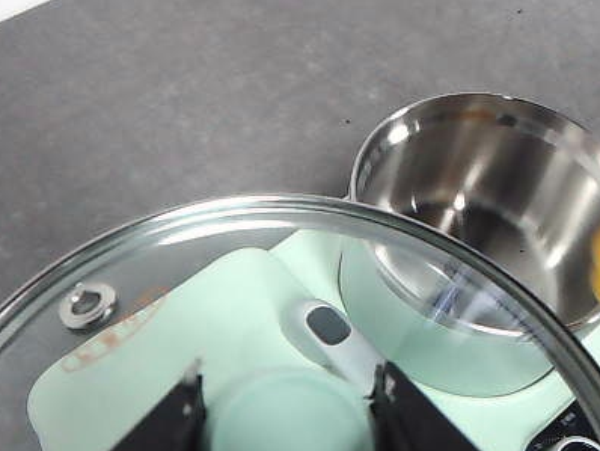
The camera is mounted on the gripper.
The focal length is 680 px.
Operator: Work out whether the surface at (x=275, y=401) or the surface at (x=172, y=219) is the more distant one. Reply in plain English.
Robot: The surface at (x=172, y=219), it's more distant.
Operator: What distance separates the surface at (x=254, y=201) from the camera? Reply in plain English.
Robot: Its depth is about 0.183 m.
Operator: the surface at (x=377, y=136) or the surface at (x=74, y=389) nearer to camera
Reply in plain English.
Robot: The surface at (x=74, y=389) is the nearer one.
